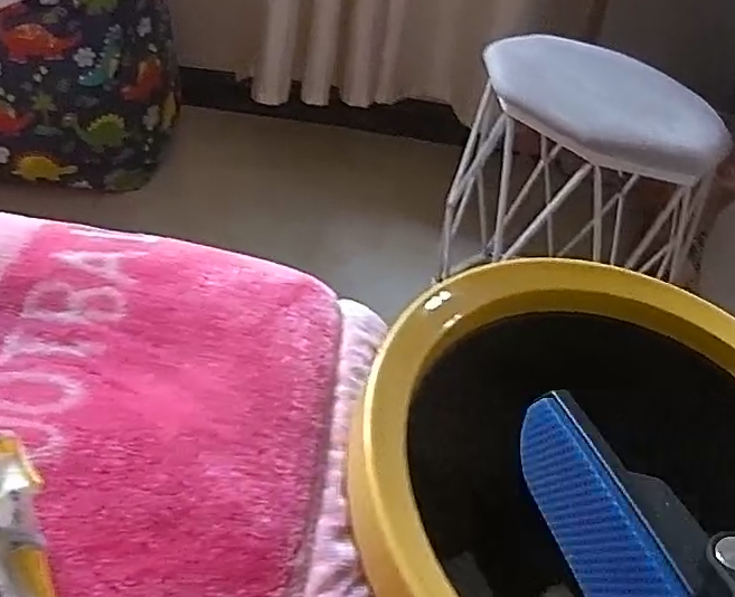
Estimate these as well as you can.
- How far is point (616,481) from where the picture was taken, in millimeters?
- 96 millimeters
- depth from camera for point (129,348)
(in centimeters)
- 30 centimeters
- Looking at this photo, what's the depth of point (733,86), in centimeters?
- 140 centimeters
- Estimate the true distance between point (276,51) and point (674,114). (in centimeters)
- 77 centimeters
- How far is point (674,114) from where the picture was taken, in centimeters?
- 82 centimeters
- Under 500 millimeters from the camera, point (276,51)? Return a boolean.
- False
